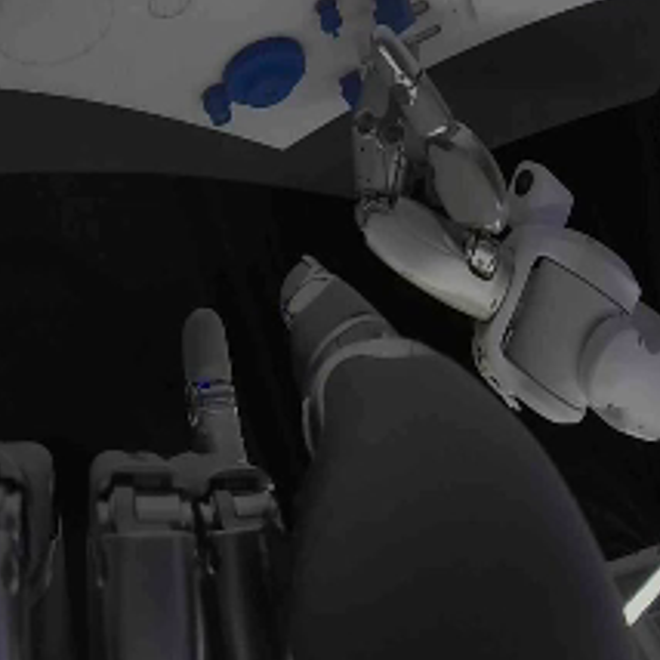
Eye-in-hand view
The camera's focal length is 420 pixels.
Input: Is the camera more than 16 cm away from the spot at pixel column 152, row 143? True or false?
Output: True
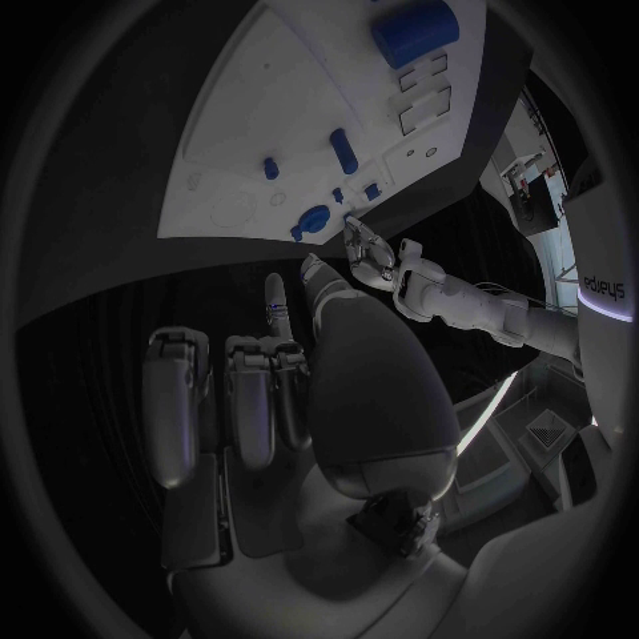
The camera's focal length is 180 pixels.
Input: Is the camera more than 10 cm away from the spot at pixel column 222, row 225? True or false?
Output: True
